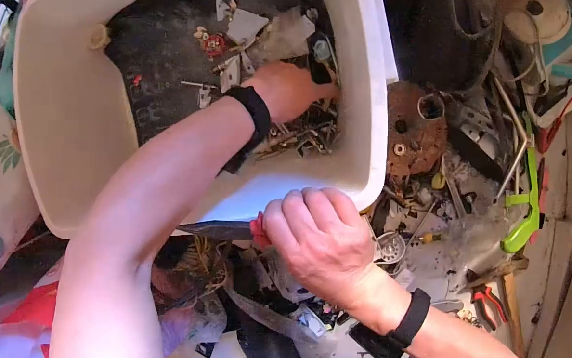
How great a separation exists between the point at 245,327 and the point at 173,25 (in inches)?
25.72

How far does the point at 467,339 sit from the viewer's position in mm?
239

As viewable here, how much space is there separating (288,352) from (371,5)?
24.61 inches

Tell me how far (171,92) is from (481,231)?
0.728m

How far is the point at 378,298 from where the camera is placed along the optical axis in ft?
0.912

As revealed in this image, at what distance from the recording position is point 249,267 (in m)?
0.539

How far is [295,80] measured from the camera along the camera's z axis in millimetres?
388

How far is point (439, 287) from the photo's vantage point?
56.4 centimetres

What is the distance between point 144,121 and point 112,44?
21.1 centimetres

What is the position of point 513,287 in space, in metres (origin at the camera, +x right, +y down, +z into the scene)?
(0.523, 0.261, 0.509)

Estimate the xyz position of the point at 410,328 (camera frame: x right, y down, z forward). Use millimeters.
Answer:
(125, 156, 259)

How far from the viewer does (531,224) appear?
0.435m

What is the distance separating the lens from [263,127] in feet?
1.050

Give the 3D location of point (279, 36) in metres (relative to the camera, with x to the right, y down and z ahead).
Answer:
(-0.015, -0.249, 0.478)

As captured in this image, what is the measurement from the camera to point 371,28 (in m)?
0.245

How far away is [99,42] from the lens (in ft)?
1.512
